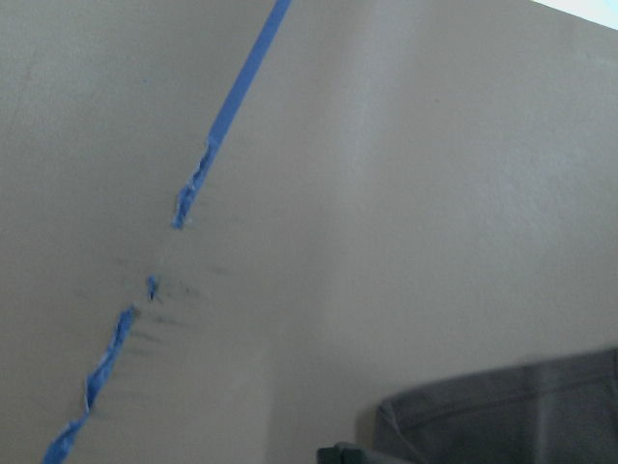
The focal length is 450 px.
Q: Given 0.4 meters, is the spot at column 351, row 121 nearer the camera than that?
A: yes
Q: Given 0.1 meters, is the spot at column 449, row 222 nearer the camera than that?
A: no
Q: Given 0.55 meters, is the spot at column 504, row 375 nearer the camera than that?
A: yes
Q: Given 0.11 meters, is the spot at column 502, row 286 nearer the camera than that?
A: no
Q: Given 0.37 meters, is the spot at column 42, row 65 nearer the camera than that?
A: yes
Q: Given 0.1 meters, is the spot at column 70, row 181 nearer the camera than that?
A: no
